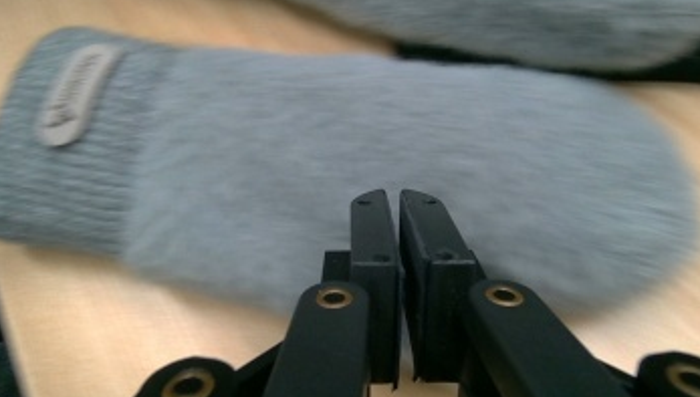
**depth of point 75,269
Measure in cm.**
14.8 centimetres

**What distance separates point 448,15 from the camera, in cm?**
17.3 centimetres

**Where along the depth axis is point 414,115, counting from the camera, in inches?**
4.8 inches

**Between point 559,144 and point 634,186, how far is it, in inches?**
1.0 inches

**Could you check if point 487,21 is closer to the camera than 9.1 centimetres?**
No

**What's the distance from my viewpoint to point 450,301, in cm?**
7.1 centimetres

